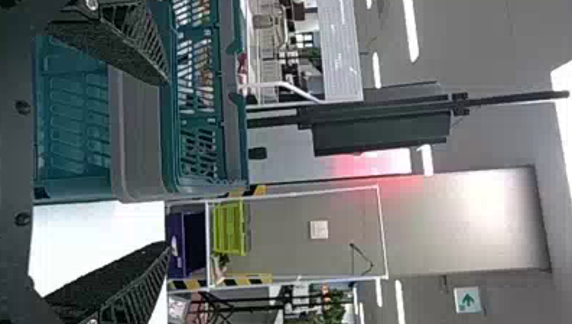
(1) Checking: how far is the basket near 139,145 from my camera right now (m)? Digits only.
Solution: 0.280
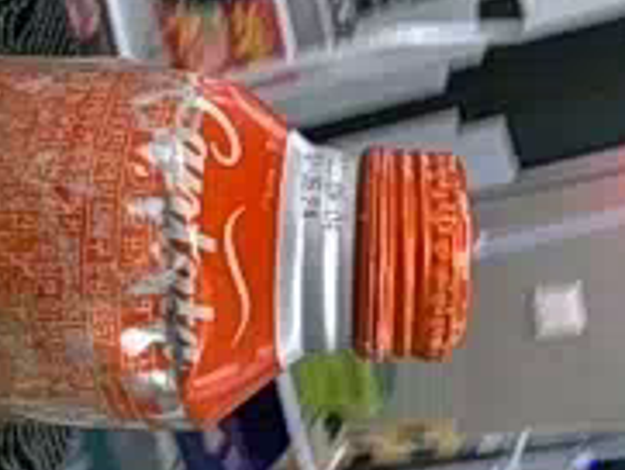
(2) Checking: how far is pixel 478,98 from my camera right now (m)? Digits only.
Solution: 1.260
